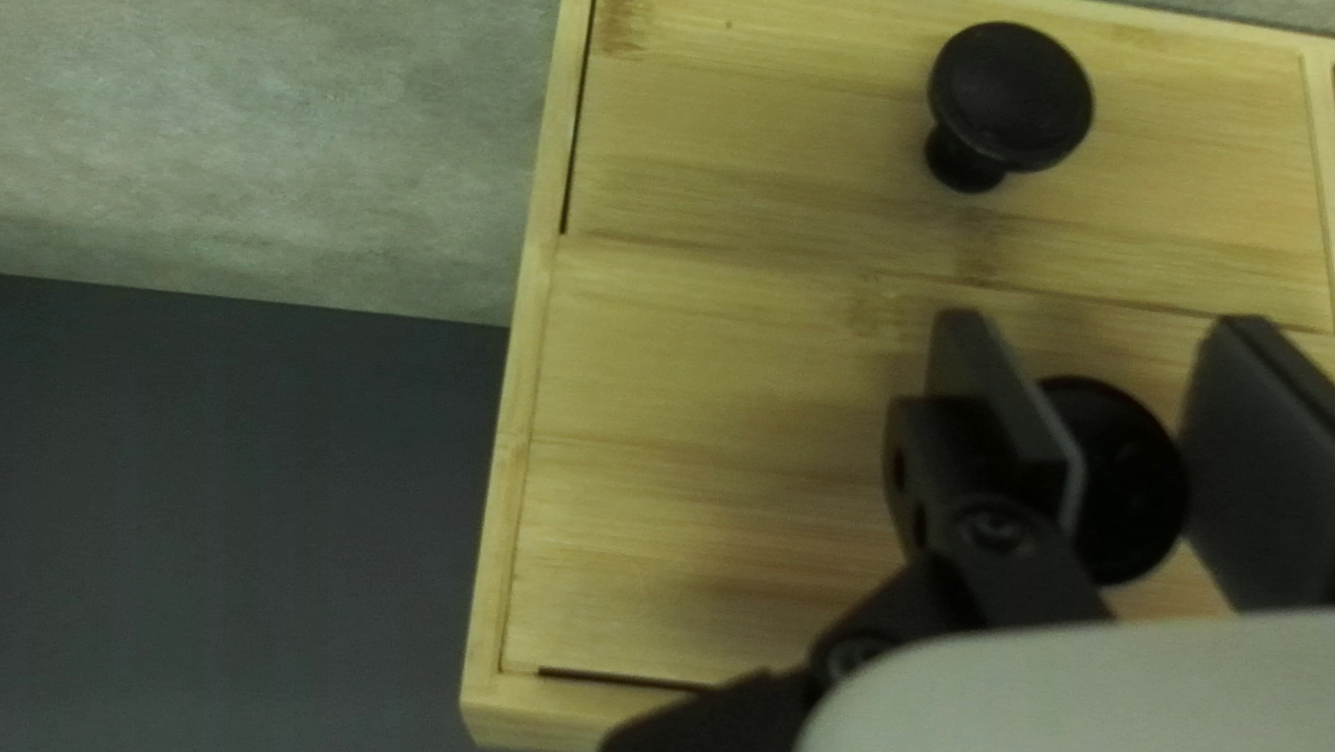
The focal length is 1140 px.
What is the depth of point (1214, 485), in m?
0.151
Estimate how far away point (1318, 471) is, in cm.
12.7
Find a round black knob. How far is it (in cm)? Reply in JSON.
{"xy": [1138, 491], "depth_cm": 16.4}
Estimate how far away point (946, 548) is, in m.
0.114
